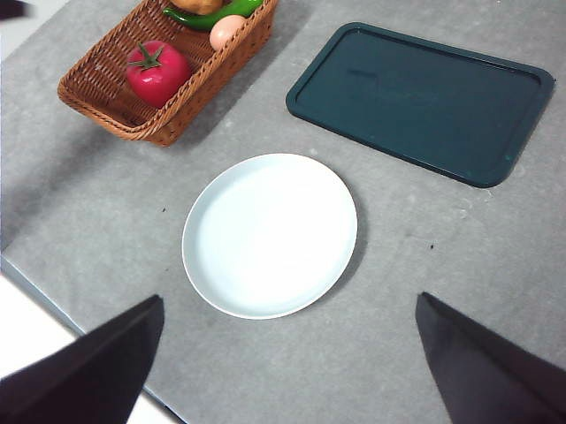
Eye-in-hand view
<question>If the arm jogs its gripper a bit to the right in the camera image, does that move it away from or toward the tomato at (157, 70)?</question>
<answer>Away from</answer>
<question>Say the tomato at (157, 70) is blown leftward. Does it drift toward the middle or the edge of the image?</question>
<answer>The edge</answer>
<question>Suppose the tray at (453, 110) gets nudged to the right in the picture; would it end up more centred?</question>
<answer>No</answer>
